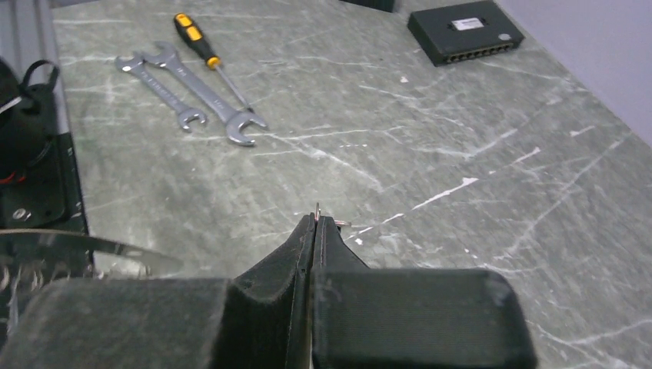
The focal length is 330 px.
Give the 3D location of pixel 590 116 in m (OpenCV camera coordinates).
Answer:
(0.383, -0.098, 0.488)

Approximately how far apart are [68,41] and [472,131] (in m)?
0.58

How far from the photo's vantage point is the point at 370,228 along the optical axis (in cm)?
37.3

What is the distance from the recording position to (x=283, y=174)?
1.301 feet

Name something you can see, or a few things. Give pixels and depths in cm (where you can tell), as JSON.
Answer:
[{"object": "yellow-handled screwdriver", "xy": [201, 48], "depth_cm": 45.8}, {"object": "tiny ring", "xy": [317, 211]}]

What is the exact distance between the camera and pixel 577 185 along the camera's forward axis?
0.43 m

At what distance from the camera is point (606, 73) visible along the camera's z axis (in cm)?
49.2

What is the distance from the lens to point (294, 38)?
1.676ft

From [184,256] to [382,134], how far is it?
0.906 feet

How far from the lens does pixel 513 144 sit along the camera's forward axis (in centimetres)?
45.0

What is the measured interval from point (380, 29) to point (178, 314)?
1.896ft

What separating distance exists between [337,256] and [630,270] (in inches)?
17.66

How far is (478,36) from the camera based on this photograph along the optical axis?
1.688 ft

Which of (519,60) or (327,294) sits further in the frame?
(519,60)

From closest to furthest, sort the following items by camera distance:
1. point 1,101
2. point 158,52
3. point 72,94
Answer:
1. point 1,101
2. point 72,94
3. point 158,52

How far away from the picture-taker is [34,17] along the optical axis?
48.3 centimetres

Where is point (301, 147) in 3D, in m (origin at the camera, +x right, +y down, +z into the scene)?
(-0.038, -0.044, 0.417)

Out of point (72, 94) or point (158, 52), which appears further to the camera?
point (158, 52)
